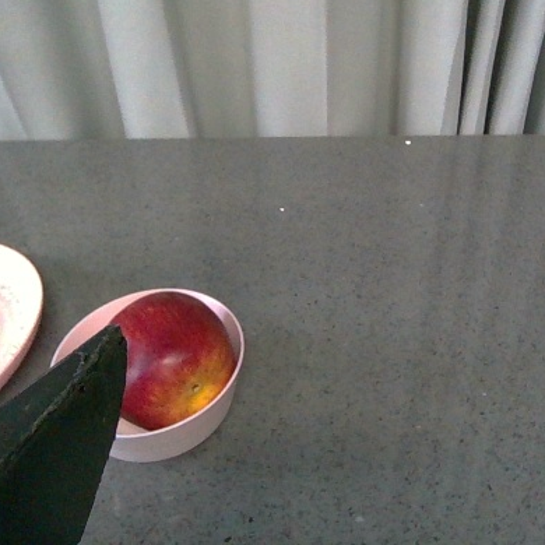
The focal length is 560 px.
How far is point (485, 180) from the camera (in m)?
0.620
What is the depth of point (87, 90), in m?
0.720
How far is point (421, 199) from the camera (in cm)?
58.6
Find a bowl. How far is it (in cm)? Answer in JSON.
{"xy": [140, 446], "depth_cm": 31.8}
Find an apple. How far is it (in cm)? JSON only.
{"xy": [180, 357], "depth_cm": 31.7}
